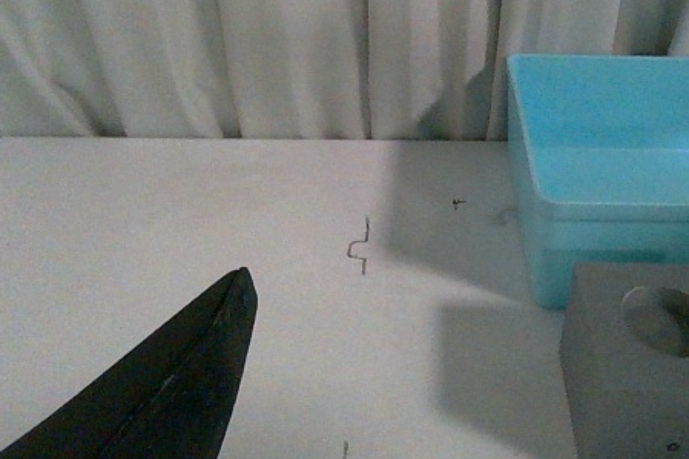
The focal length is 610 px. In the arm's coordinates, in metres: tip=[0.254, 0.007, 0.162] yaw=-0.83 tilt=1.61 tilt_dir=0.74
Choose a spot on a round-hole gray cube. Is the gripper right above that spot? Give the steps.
Round-hole gray cube: pixel (669, 395)
Going straight down, the gripper lands: below the picture
Offset right in the picture ≈ 0.110 m
Offset up in the picture ≈ 0.122 m
Picture right, in the arm's axes = (cos(yaw), sin(yaw)) = (cos(-0.83), sin(-0.83)) = (0.675, -0.738)
Picture up, in the arm's axes = (-sin(yaw), cos(yaw)) = (0.738, 0.675)
Move = offset right × picture right + offset up × picture up = 0.110 × (0.675, -0.738) + 0.122 × (0.738, 0.675) = (0.164, 0.001) m
New position = tip + move = (0.254, 0.007) + (0.164, 0.001) = (0.418, 0.008) m
Length of the move = √(0.164² + 0.001²) = 0.164 m
Lined up (within 0.02 m)? 0.164 ≥ 0.02, so no
